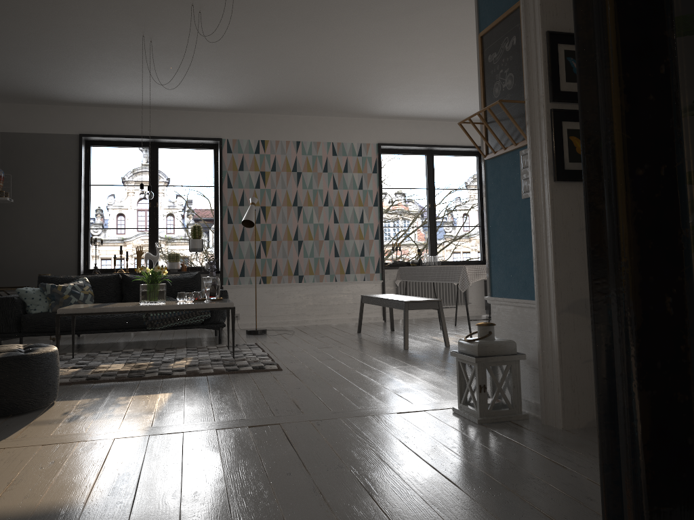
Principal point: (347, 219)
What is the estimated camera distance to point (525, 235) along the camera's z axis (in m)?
3.17

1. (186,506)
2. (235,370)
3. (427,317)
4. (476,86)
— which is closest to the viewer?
(186,506)

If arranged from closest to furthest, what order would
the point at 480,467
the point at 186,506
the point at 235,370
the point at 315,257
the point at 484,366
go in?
the point at 186,506 < the point at 480,467 < the point at 484,366 < the point at 235,370 < the point at 315,257

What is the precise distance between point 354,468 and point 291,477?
0.26 meters

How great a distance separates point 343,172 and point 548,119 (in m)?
5.90

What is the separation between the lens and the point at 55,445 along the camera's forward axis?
276 centimetres

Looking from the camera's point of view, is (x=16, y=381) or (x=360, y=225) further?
(x=360, y=225)

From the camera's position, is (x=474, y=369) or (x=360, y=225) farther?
(x=360, y=225)

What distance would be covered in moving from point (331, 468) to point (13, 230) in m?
6.71

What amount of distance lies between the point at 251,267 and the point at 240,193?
3.40ft

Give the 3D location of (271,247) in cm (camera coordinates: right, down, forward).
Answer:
(-106, 40, 838)

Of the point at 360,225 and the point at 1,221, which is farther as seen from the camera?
the point at 360,225

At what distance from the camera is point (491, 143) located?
351cm

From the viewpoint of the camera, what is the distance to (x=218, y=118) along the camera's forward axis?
27.4 ft

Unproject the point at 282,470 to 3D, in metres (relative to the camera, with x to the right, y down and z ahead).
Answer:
(-0.25, 0.98, 2.35)

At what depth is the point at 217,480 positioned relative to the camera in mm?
2243

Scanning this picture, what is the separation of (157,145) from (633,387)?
330 inches

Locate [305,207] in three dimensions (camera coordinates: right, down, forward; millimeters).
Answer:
(-585, -165, 8556)

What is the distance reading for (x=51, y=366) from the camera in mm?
3575

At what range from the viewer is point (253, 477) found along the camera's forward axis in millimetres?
2276

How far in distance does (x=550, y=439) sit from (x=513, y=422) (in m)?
0.31

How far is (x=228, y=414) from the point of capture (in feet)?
10.7

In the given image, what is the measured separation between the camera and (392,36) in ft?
19.0
